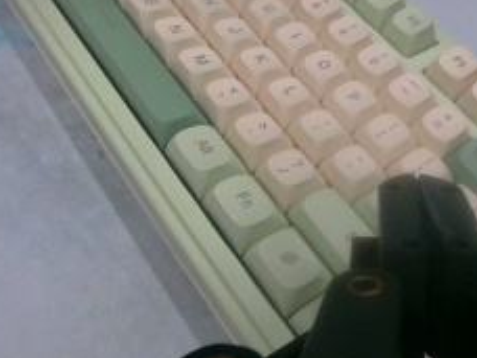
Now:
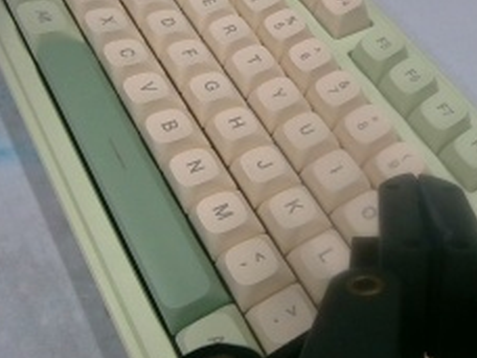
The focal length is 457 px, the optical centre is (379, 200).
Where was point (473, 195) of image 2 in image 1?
[411, 61]
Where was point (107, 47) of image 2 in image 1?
out of view
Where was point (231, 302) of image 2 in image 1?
[211, 125]
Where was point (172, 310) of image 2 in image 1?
[162, 124]
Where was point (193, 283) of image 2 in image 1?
[179, 106]
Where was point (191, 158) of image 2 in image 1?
[172, 23]
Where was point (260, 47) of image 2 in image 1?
out of view
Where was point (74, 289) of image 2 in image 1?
[69, 138]
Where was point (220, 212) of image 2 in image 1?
[199, 60]
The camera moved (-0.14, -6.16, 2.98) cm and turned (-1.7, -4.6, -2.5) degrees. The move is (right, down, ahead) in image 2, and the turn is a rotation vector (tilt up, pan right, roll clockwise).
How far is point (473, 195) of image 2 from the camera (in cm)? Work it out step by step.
Match in image 1: (411, 61)
Lens distortion: small
With the camera's turn undone = (411, 61) rotated by (1.7, 4.6, 2.5) degrees = (455, 47)
Disparity in y = 47 − 195 = -148 px
Pixels from centre = 47 − 200 = -153 px
Depth = (focal length × move down − pixels from centre × move ahead) / disparity = (457 × (-6.16) − (-153) × 2.98) / (-148) = (-2815.12 − (-455.94)) / (-148) = -2359.18 / (-148) = 15.9 cm
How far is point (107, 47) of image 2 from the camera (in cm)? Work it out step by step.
Match in image 1: out of view, so can't triangulate
Depth by eye ≈ 16.2 cm
